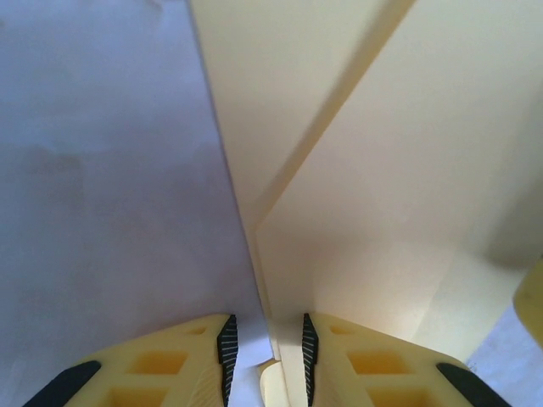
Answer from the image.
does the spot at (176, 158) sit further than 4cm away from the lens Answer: Yes
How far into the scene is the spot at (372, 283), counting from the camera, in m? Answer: Around 0.10m
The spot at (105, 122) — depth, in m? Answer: Around 0.07m
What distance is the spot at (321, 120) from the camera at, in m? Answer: Around 0.08m
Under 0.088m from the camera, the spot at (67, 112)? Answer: Yes
